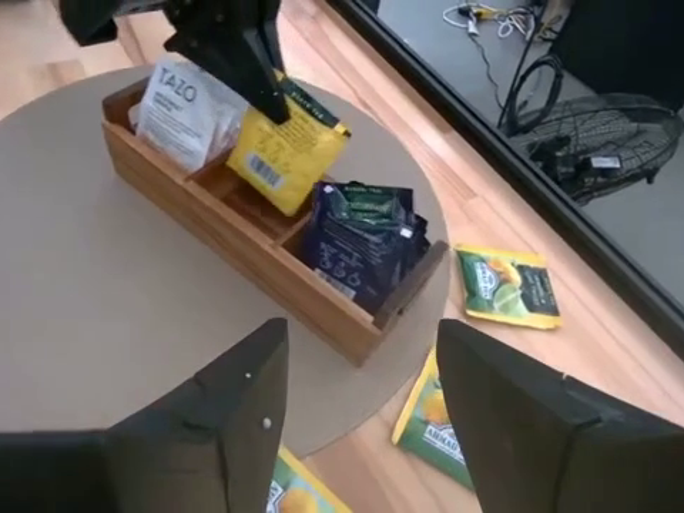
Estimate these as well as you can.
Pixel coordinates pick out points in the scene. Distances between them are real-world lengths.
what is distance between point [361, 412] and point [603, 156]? 114.6 cm
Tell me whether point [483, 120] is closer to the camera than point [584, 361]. no
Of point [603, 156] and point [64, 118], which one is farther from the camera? point [603, 156]
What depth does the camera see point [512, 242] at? 38.7 cm
